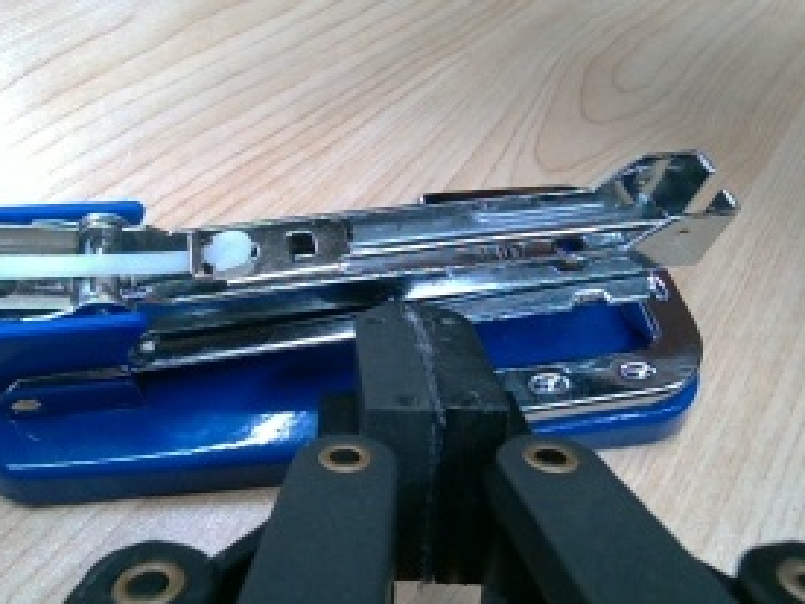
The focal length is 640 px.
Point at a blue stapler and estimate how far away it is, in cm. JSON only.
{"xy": [153, 342], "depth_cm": 10.1}
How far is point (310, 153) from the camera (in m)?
0.165
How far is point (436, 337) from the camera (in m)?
0.086
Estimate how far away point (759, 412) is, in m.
0.131
